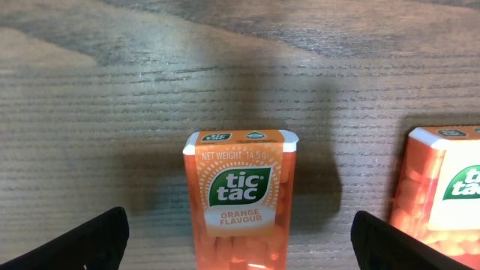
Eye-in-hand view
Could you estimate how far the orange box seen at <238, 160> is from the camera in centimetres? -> Somewhere near 8.2 cm.
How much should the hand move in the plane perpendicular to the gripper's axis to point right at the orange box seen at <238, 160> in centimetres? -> 0.1 cm right and 3.1 cm up, roughly.
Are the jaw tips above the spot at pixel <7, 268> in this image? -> Yes.
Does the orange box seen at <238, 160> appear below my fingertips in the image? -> No.
